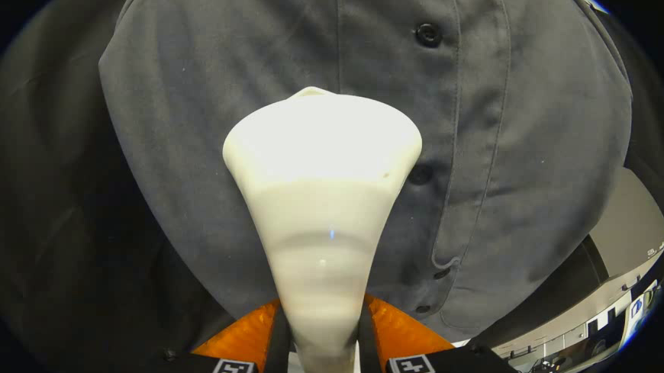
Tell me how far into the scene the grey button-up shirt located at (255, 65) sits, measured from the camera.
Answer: 11.7 centimetres
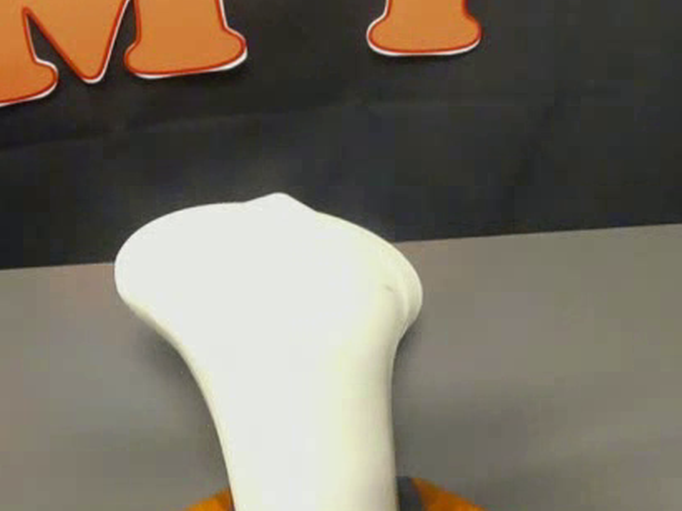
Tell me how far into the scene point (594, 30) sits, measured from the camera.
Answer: 71.5 centimetres
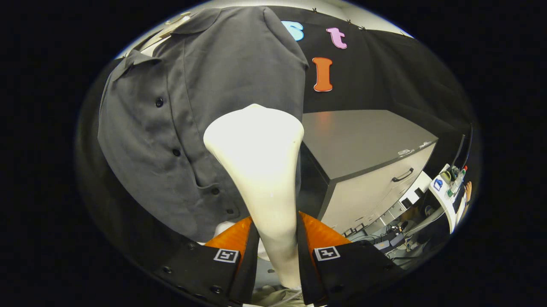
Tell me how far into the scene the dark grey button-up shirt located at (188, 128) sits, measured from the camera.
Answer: 17.0 centimetres
